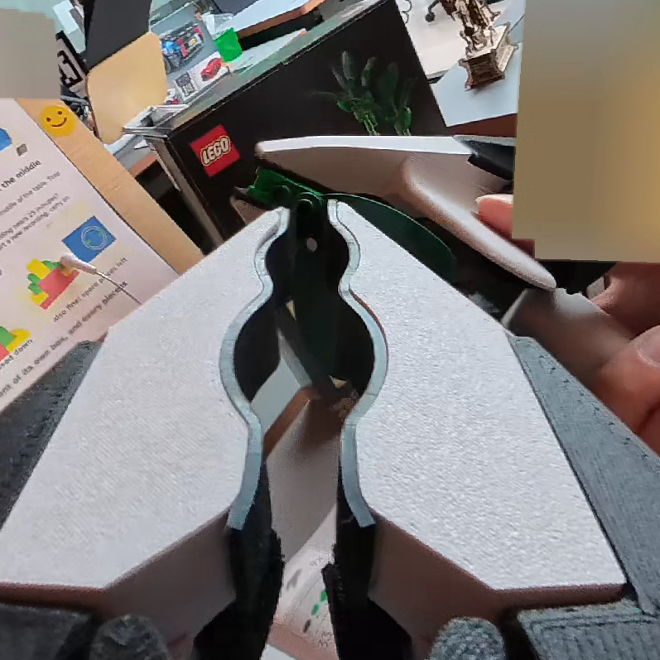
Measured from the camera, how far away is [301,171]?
16.5 cm

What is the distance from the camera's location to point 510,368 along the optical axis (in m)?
0.092

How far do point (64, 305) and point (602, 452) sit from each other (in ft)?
1.387

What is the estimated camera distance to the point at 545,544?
0.071 metres

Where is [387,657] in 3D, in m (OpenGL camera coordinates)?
(0.028, -0.159, -0.343)

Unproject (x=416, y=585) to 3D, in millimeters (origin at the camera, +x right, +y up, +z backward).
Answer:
(9, -26, -71)

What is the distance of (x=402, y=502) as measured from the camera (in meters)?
0.074

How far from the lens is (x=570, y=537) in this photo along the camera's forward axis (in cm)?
7.1

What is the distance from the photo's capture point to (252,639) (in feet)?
1.306

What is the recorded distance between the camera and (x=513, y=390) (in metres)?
0.089

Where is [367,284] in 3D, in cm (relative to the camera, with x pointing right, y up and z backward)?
(0.6, 0.8, -10.7)

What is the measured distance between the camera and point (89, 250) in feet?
1.522

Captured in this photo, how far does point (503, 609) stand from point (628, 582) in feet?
0.042

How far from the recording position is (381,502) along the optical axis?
7.4 cm
